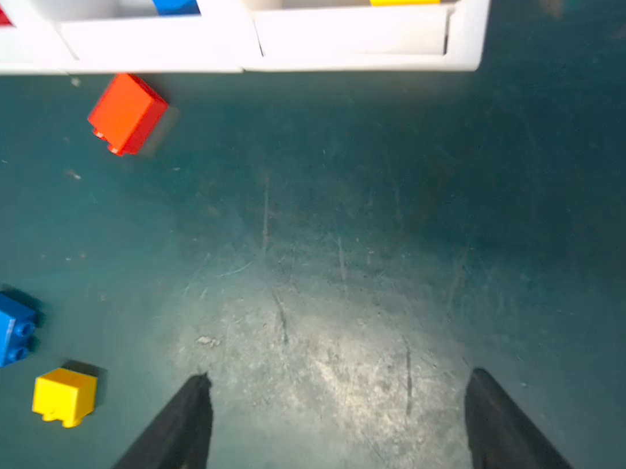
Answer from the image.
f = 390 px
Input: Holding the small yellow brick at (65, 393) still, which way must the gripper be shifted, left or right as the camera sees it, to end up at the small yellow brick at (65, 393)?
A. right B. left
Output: B.
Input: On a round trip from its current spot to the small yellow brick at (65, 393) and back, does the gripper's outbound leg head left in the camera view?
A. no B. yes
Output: B.
